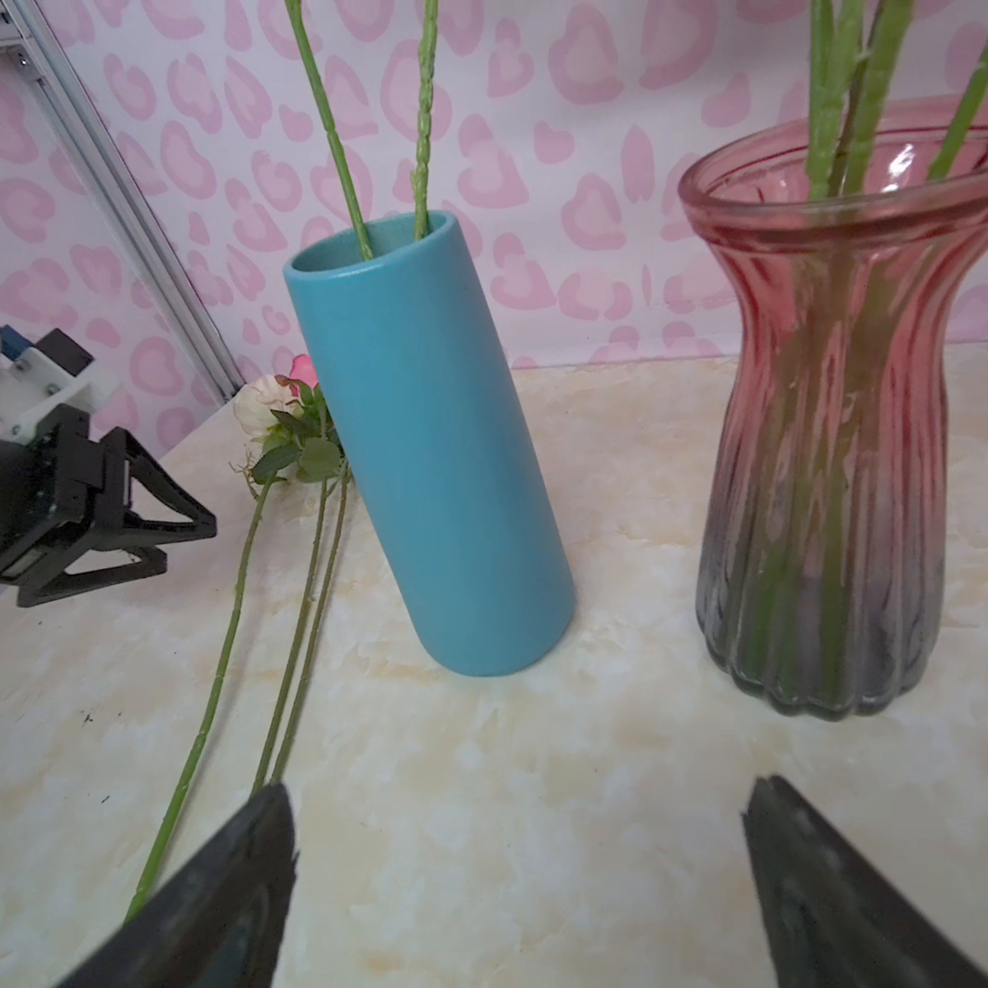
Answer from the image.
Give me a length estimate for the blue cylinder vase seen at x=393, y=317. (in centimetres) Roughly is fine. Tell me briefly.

Estimated 21 cm.

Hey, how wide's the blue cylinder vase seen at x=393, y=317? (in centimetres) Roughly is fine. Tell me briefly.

Best guess: 8 cm.

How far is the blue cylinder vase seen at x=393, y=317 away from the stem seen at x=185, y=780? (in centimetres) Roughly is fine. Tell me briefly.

Close to 27 cm.

